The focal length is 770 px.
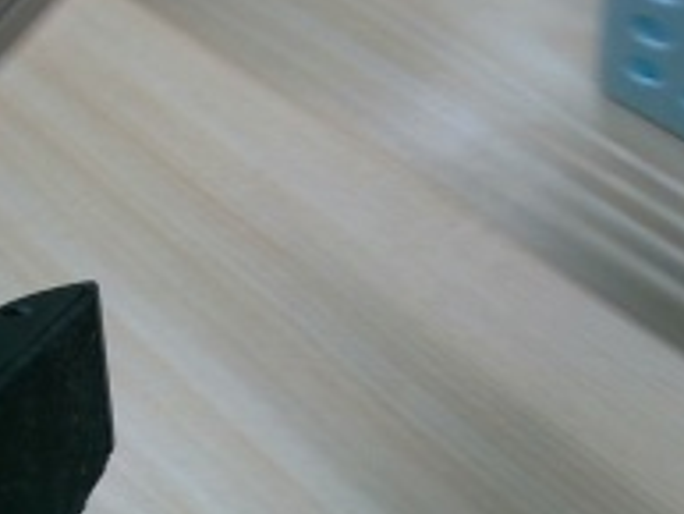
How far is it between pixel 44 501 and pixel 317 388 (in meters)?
0.115

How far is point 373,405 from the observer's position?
18.6cm

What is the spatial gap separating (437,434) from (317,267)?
2.10 inches

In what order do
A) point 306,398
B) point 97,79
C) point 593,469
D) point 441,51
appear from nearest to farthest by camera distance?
point 593,469
point 306,398
point 441,51
point 97,79

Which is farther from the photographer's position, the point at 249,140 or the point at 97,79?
the point at 97,79

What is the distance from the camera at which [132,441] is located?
0.197 m

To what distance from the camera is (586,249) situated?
188 millimetres

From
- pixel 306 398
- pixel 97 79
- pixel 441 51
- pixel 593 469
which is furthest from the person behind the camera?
pixel 97 79

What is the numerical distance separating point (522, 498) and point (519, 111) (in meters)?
0.099

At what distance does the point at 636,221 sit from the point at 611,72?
0.122 feet

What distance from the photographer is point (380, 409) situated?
0.609 ft

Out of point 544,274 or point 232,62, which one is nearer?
point 544,274

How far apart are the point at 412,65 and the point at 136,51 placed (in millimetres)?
87

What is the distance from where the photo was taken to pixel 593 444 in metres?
0.172

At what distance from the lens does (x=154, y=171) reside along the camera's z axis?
0.224 metres

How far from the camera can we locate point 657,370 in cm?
17.4

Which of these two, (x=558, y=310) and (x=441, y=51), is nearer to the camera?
(x=558, y=310)

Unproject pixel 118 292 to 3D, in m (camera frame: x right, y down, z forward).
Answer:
(-0.061, 0.010, 0.213)

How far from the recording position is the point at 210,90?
23.0cm

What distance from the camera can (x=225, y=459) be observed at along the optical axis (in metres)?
0.190

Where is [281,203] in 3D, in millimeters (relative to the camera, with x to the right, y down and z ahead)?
(-16, -14, 211)

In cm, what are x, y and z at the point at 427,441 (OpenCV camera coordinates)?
(2.0, 4.4, 18.1)

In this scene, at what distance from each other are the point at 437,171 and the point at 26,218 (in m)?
0.120
